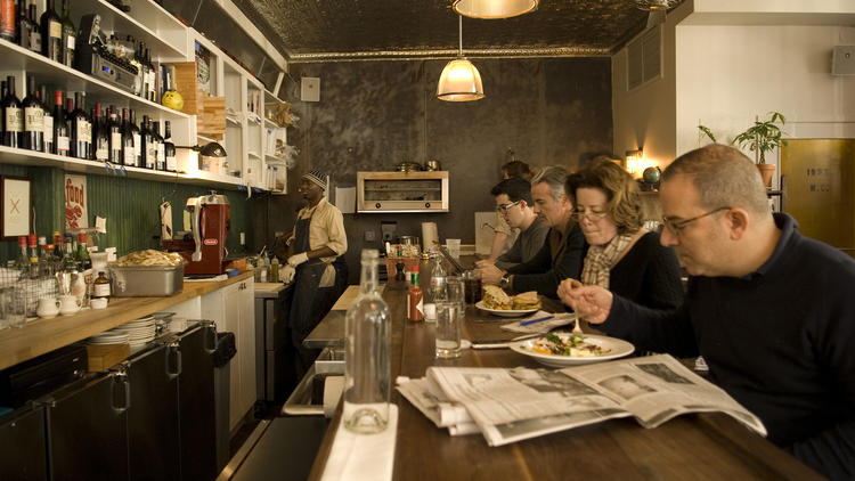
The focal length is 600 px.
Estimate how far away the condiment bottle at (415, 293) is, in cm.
218.0
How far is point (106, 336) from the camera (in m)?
2.521
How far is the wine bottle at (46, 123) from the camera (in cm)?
263.8
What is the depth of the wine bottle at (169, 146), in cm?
370.2
